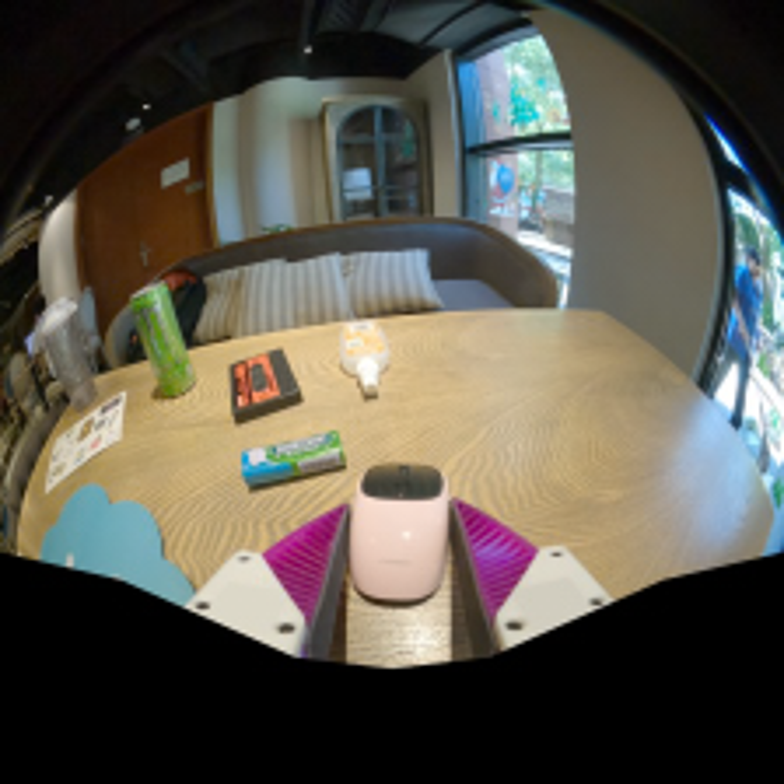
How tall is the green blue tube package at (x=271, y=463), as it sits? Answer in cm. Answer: approx. 2.2 cm
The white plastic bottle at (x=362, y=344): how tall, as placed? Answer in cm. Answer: approx. 2.5 cm
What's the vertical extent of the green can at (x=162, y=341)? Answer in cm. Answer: approx. 14.1 cm
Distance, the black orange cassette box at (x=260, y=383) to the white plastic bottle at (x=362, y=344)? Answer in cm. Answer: approx. 13.0 cm
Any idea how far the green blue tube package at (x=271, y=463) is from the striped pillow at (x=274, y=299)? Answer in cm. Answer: approx. 95.5 cm
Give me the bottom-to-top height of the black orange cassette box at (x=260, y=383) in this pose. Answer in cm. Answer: approx. 1.7 cm
